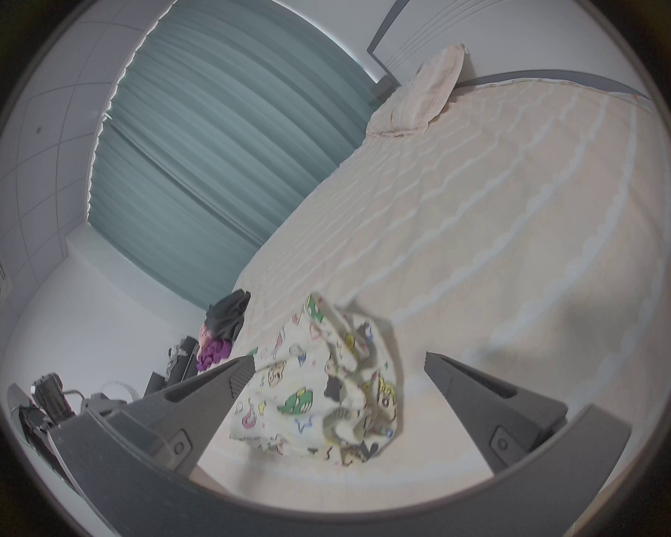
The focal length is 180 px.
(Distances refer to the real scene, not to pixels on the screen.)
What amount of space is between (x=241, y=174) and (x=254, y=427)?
66.58 inches

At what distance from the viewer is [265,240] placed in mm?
1735

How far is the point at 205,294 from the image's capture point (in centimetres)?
210.1

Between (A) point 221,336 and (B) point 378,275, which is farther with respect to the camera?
(A) point 221,336

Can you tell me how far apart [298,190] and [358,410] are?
5.256 ft

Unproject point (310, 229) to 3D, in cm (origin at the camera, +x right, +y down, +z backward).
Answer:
(-9.4, -14.9, -66.9)

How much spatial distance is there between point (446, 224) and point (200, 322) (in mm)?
2979

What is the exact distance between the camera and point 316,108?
3.619ft

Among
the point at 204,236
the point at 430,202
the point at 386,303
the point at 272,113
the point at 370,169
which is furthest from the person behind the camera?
the point at 204,236

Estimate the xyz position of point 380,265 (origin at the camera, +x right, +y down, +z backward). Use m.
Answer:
(0.068, -0.006, -0.269)

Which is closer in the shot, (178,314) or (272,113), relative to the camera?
(272,113)

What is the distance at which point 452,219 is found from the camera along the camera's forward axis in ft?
0.69

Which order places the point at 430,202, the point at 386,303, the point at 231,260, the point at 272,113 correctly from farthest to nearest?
the point at 231,260 → the point at 272,113 → the point at 430,202 → the point at 386,303

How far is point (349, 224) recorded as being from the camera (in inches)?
16.87

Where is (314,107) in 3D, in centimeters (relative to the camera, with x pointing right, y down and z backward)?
(-16.3, -124.1, -109.5)

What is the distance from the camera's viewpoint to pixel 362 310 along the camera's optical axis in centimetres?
24.3

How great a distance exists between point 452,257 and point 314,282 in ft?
0.92

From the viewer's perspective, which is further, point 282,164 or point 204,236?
point 204,236

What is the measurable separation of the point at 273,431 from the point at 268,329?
28.7cm

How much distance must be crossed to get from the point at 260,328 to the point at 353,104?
5.469 ft

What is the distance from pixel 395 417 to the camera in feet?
0.40

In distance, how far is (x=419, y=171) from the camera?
1.085 feet

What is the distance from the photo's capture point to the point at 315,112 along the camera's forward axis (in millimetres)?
1117
